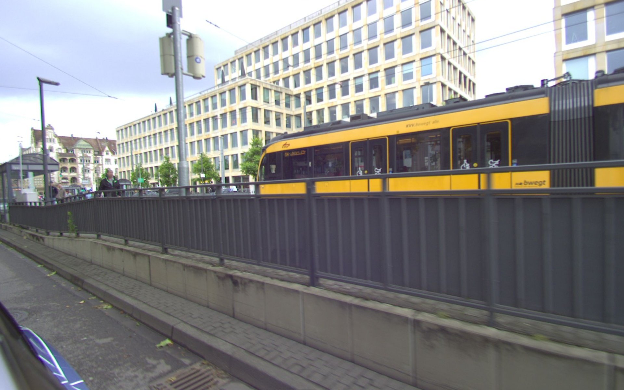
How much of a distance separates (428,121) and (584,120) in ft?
12.0

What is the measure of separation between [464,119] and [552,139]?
7.03 feet

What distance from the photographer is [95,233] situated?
21.4 ft

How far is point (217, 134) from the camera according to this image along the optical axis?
59547mm

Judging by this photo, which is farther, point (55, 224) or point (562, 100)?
point (55, 224)

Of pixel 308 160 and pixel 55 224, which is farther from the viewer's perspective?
pixel 308 160

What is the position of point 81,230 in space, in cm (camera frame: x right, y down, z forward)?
(-503, 80, 721)

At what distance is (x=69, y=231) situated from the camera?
775 centimetres

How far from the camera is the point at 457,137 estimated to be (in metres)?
9.40

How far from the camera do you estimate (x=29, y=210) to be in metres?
10.7

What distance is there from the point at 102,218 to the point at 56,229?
12.2 feet

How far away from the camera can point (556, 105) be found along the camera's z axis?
8079 mm

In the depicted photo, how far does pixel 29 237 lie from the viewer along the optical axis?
1015cm

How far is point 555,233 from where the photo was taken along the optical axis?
1759 millimetres

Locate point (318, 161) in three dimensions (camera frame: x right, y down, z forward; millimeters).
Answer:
(460, -1314, 13608)

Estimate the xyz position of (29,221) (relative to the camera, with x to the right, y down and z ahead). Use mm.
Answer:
(-9265, 891, 10817)

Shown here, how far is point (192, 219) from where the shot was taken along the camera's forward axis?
413cm

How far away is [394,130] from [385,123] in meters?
0.40

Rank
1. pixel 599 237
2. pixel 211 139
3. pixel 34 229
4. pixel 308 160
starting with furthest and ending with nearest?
1. pixel 211 139
2. pixel 308 160
3. pixel 34 229
4. pixel 599 237

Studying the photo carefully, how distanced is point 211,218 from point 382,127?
8353mm

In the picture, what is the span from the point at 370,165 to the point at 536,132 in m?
4.73

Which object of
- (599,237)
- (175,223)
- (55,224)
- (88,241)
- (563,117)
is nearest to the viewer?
(599,237)

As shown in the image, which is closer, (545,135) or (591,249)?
(591,249)
